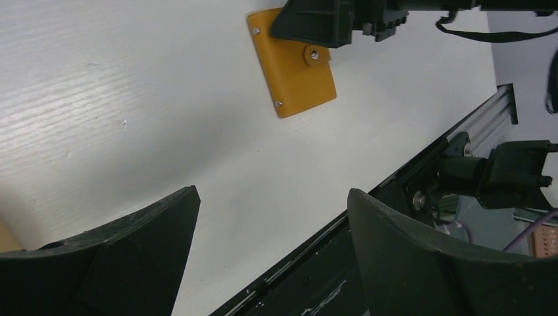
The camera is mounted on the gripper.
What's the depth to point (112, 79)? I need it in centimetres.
Approximately 22.1 cm.

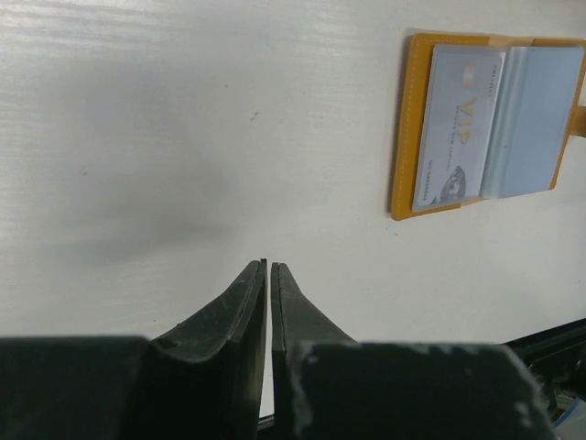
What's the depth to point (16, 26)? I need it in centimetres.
Approximately 13.9 cm.

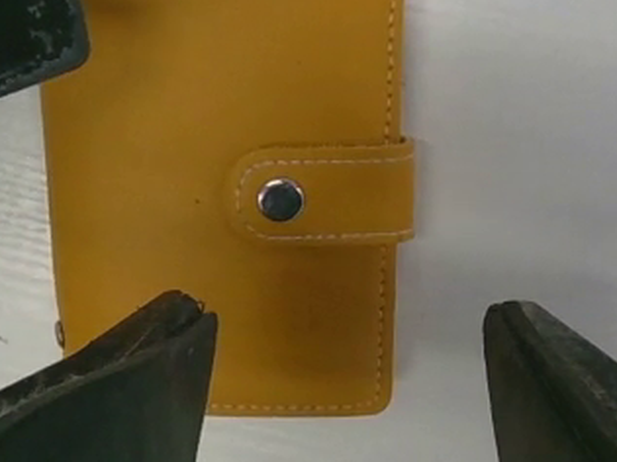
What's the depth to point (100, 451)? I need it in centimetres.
Approximately 9.3 cm.

